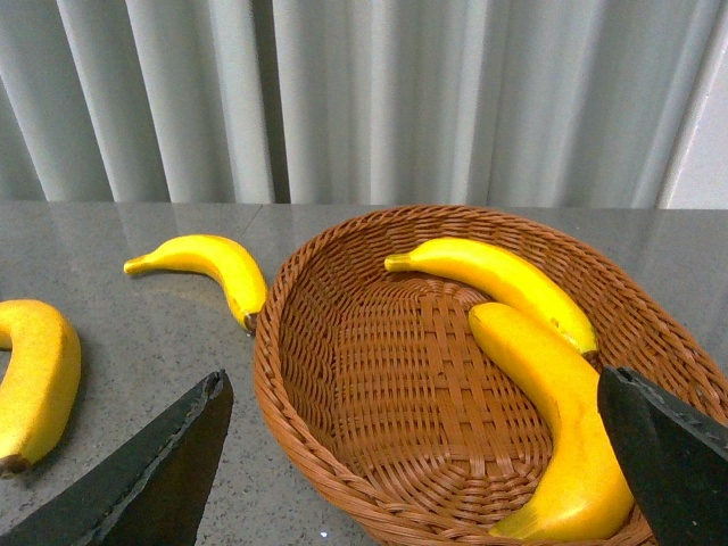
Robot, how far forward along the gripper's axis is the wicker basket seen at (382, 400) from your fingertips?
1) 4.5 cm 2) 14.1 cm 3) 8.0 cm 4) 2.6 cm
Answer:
2
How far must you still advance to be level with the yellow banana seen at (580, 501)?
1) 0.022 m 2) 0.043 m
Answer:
2
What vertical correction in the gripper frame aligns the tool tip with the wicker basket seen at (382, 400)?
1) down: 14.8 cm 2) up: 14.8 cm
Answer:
1
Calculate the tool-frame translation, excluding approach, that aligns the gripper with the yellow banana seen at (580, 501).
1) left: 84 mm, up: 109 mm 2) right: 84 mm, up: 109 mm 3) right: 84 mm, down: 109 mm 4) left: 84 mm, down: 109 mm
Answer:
3
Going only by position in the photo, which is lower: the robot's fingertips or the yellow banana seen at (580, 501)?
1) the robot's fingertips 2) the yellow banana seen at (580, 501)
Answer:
2
